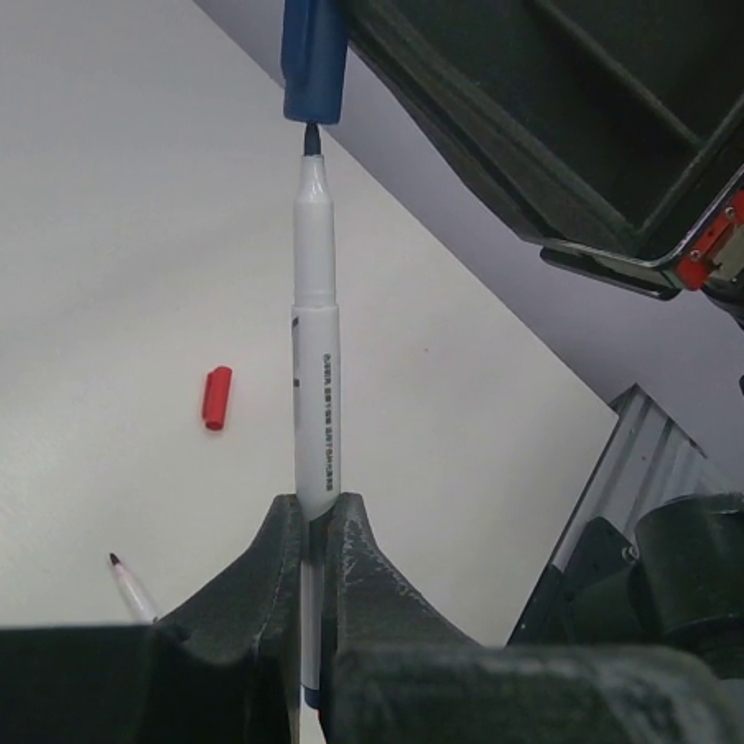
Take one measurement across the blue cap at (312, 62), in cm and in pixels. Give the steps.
Physical size ≈ 1.2 cm
Edge pixels: (280, 62), (344, 62)
Size in the image = 344 − 280 = 64 px
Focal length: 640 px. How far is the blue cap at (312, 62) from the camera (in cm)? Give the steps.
Depth = focal length × physical size / size in the image = 640 × 1.2 / 64 = 12.0 cm
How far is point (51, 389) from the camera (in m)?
0.342
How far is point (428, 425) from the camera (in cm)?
47.0
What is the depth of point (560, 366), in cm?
60.6
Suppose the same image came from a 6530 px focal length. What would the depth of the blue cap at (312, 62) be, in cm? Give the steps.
Depth = focal length × physical size / size in the image = 6530 × 1.2 / 64 = 122.4 cm
